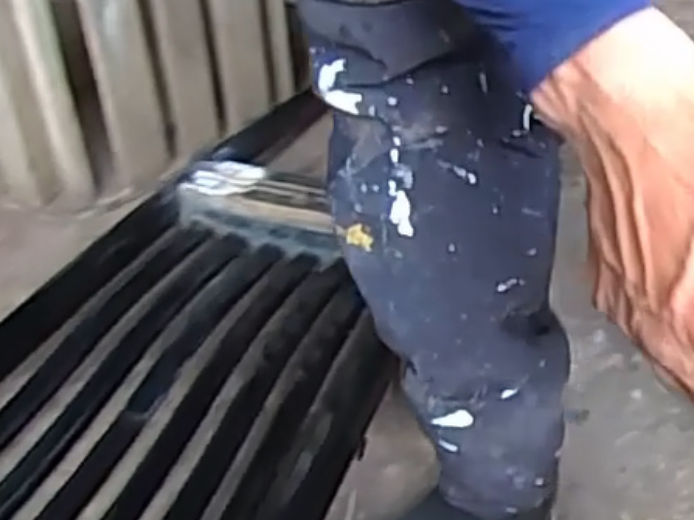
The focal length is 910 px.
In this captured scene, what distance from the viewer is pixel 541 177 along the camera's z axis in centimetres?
51.7

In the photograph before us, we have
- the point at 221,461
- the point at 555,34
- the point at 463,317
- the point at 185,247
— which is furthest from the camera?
the point at 185,247

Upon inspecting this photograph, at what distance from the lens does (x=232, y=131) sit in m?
1.175

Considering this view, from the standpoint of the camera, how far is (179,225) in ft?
3.134

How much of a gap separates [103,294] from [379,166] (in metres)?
0.480

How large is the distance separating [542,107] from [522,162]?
0.169m

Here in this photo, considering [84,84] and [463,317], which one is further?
[84,84]

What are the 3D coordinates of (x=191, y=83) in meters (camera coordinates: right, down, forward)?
(-0.189, -0.219, 1.112)

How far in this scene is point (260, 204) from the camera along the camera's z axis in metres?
0.920

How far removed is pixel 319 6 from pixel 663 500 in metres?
0.475

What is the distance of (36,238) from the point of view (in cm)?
104.3

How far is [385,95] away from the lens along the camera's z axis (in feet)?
1.478

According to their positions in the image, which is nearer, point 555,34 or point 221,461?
point 555,34

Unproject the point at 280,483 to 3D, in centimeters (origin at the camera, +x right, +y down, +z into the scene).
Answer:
(-4.9, 16.6, 69.7)

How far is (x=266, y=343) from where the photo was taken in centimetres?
82.7

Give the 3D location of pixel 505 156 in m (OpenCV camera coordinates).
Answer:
(0.088, -0.058, 0.494)

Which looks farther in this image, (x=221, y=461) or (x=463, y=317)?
(x=221, y=461)

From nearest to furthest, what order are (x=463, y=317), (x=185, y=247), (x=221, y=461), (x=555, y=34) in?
(x=555, y=34) → (x=463, y=317) → (x=221, y=461) → (x=185, y=247)

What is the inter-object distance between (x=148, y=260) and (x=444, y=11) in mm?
575

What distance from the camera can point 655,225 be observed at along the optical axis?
0.303 m

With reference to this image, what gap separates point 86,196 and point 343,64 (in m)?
0.691

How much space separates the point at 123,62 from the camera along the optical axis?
40.56 inches

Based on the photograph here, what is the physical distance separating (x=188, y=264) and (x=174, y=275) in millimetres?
19
